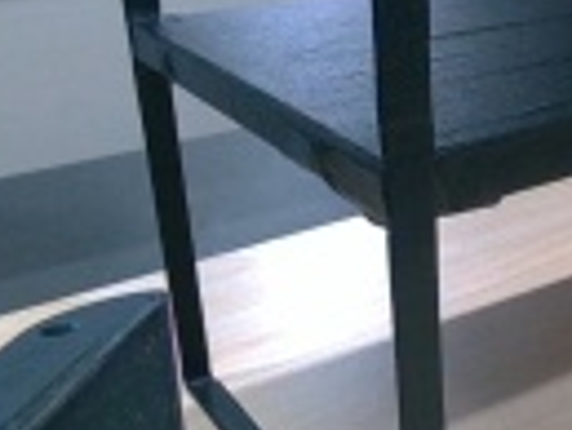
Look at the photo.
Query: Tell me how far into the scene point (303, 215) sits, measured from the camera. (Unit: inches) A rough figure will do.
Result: Approx. 82 inches
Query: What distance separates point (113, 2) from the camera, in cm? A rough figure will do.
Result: Approx. 160 centimetres
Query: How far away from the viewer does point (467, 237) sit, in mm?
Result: Approx. 557 millimetres
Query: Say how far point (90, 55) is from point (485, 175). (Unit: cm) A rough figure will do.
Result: Approx. 146 centimetres
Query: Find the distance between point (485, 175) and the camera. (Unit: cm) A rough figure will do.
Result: Approx. 22 centimetres
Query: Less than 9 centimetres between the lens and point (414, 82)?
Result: Nope
